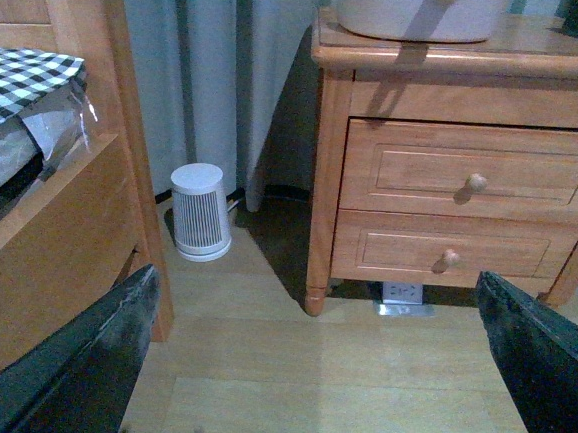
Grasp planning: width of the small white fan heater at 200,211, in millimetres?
127 mm.
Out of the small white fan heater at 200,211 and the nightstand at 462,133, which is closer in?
The nightstand.
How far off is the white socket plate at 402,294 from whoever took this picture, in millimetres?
831 mm.
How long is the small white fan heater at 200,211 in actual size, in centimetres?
22.4 cm.
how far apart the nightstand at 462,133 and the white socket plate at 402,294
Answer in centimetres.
40.4 cm.
